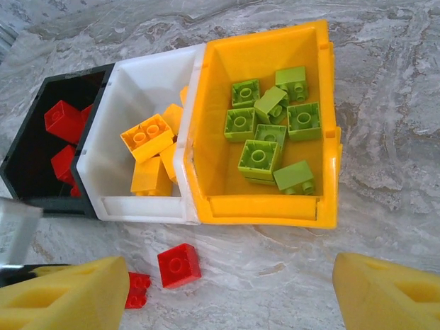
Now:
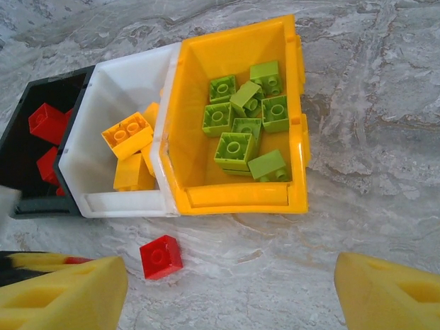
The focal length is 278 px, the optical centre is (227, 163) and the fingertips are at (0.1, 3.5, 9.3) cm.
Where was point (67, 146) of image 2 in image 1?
[85, 147]
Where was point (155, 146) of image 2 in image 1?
[179, 153]
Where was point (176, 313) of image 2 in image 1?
[193, 324]
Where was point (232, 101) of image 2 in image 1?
[256, 107]
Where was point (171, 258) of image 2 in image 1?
[190, 267]
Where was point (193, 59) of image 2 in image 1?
[217, 61]
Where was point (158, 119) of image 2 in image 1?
[182, 124]
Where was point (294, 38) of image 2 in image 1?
[327, 45]
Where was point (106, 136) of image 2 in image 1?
[125, 138]
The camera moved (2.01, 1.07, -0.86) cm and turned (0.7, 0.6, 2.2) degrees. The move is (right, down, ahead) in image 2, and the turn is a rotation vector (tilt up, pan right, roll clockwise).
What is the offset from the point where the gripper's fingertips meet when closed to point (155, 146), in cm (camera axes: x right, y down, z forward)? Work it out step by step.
Match in image 1: (179, 153)
Lens distortion: small
Without the rotation = (179, 153) rotated by (-0.7, -0.6, -2.2) degrees = (176, 158)
Shift in x = 176 - 155 = 21 px
Pixels from centre = 176 - 227 = -51 px
Depth = (focal length · move right - pixels from centre · move ahead) / shift = (278 · 2.01 - (-51) · (-0.86)) / 21 = (558.78 - 43.86) / 21 = 514.92 / 21 = 24.5 cm
Right of the camera = (x - centre x) · depth / focal length = (155 - 227) · 24.5 / 278 = -6.3 cm
Down from the camera = (y - centre y) · depth / focal length = (146 - 163) · 24.5 / 278 = -1.5 cm
From the fingertips = (right, down, depth) - fingertips = (-6.3, -1.5, 24.5) - (0.1, 3.5, 9.3) = (-6.4, -5.0, 15.2) cm
Between the fingers? no
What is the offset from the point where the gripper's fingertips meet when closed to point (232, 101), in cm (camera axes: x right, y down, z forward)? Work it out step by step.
Match in image 1: (256, 107)
Lens distortion: small
Without the rotation = (256, 107) rotated by (-0.7, -0.6, -2.2) degrees = (251, 110)
Shift in x = 251 - 232 = 19 px
Pixels from centre = 251 - 227 = 24 px
Depth = (focal length · move right - pixels from centre · move ahead) / shift = (278 · 2.01 - 24 · (-0.86)) / 19 = (558.78 - (-20.64)) / 19 = 579.42 / 19 = 30.5 cm
Right of the camera = (x - centre x) · depth / focal length = (232 - 227) · 30.5 / 278 = 0.5 cm
Down from the camera = (y - centre y) · depth / focal length = (101 - 163) · 30.5 / 278 = -6.8 cm
From the fingertips = (right, down, depth) - fingertips = (0.5, -6.8, 30.5) - (0.1, 3.5, 9.3) = (0.4, -10.3, 21.2) cm
Between the fingers? no
